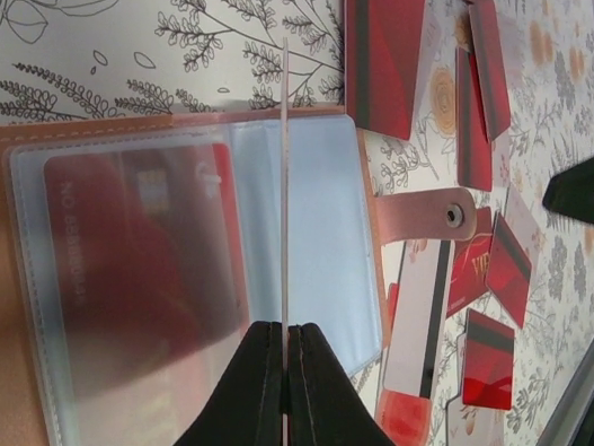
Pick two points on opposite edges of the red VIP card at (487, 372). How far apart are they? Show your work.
Actual size ≈ 5.3 cm
Endpoints: (485, 407), (491, 319)
Size in pixels = sqrt((491 - 485)^2 + (407 - 319)^2) = 88 px
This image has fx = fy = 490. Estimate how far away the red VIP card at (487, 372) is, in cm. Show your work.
Depth = focal length * actual size / size in pixels = 490 * 5.3 / 88 = 29.5 cm
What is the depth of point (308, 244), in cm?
16.3
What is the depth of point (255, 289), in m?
0.147
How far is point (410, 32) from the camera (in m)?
0.245
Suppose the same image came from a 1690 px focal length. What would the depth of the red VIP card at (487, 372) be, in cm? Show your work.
Depth = focal length * actual size / size in pixels = 1690 * 5.3 / 88 = 101.8 cm
